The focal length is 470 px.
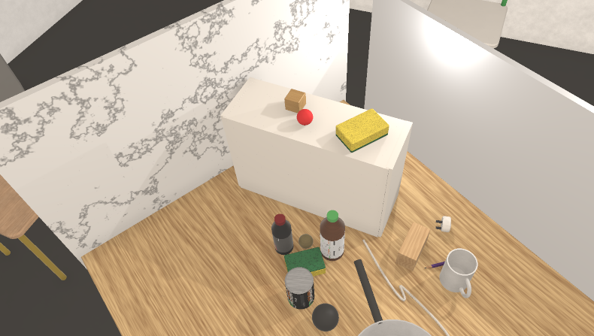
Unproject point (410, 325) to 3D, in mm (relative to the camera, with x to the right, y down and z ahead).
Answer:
(285, 398, 1184)

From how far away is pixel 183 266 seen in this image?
136.3 cm

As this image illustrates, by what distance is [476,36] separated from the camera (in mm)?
2639

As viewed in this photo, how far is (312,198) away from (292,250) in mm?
163

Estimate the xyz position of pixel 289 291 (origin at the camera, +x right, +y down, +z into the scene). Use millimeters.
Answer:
(-20, 313, 1193)

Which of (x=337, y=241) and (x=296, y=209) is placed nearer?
(x=337, y=241)

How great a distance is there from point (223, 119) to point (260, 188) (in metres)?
0.292

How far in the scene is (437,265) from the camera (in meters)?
1.313

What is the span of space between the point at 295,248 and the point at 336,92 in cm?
61.6

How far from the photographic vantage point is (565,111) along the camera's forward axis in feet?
3.831

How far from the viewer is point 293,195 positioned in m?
1.420

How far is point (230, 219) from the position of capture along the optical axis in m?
1.453

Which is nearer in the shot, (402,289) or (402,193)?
(402,289)

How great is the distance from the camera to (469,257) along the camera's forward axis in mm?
1241

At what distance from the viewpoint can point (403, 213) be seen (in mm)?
1433

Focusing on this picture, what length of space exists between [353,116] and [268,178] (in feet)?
1.095

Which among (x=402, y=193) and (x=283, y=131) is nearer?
(x=283, y=131)
